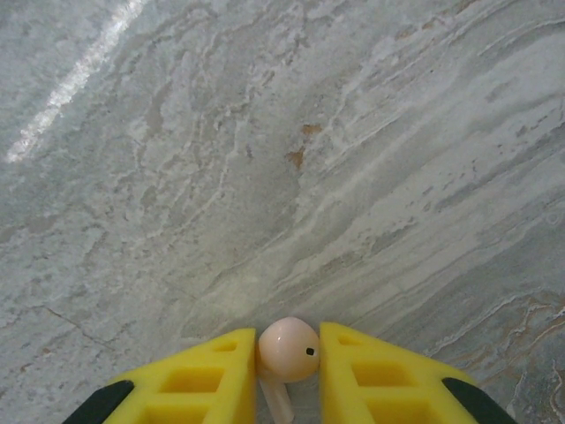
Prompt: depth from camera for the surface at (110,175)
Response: That's 8 cm.

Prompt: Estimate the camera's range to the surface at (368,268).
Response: Approximately 9 cm.

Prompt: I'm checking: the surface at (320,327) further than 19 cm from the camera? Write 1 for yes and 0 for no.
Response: 0

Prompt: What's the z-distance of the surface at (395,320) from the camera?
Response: Roughly 10 cm from the viewpoint.

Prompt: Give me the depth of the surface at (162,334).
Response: 9 cm from the camera.

